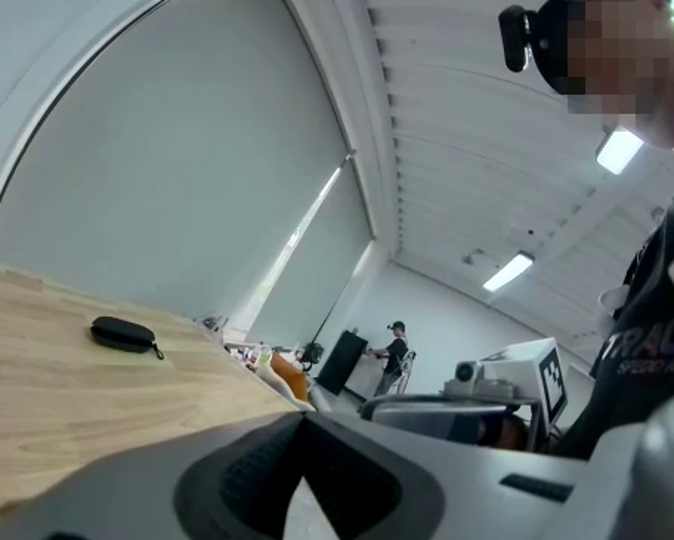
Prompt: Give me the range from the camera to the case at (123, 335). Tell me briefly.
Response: The estimated depth of the case at (123, 335) from the camera is 342 millimeters.

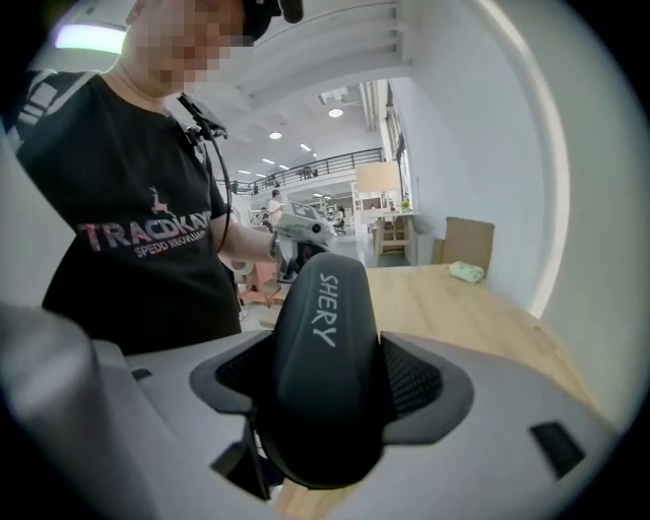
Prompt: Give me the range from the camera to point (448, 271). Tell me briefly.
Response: The estimated depth of point (448, 271) from the camera is 676 millimeters.

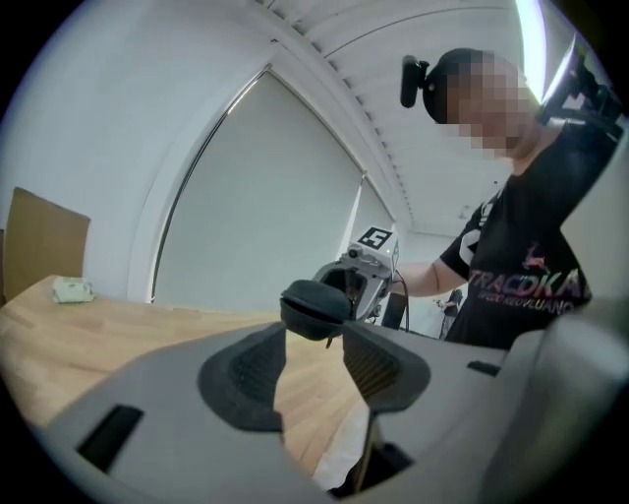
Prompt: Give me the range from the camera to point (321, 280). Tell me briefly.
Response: The estimated depth of point (321, 280) from the camera is 254 millimeters.

